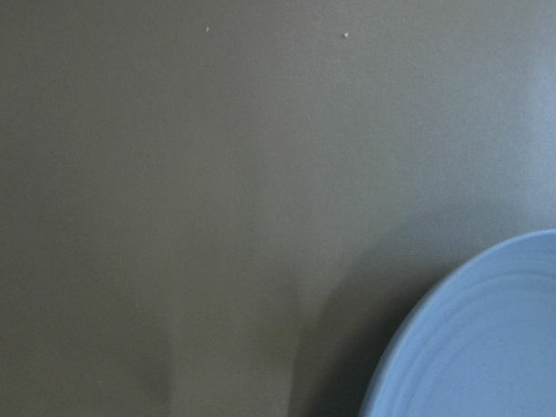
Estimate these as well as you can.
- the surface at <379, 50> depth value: 21 centimeters
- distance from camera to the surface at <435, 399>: 19 centimeters
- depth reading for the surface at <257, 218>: 18 centimeters
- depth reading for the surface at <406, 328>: 17 centimeters
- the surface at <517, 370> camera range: 21 centimeters
